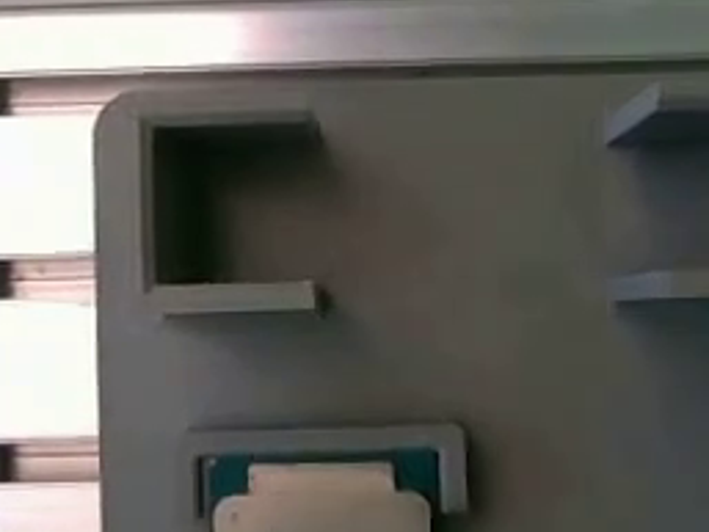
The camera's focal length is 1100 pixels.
Estimate the distance from the camera to the spot at pixel (92, 6). Use a full sentence.
The distance from the camera to the spot at pixel (92, 6) is 239 millimetres.
Compute the depth of the spot at pixel (95, 111) in camera coordinates. Use a full sentence.
The camera sees the spot at pixel (95, 111) at a depth of 239 millimetres.
What's the distance to the spot at pixel (321, 208) from the camera position? Use a full sentence.
The spot at pixel (321, 208) appears at a camera distance of 231 millimetres.
Judging from the image, how far is the spot at pixel (92, 6) from the spot at pixel (321, 208)? Use a full sentence.
Going straight from the spot at pixel (92, 6) to the spot at pixel (321, 208) covers 68 millimetres.
How far is the spot at pixel (580, 345) away from the spot at pixel (597, 84)? Use a full sentence.
The straight-line distance between the spot at pixel (580, 345) and the spot at pixel (597, 84) is 55 millimetres.
Measure how far the spot at pixel (28, 387) and the spot at pixel (95, 111) are from each other. Use a full sentence.
The straight-line distance between the spot at pixel (28, 387) and the spot at pixel (95, 111) is 62 millimetres.
Please verify whether the lens is less than 600 millimetres from the spot at pixel (128, 478).
Yep
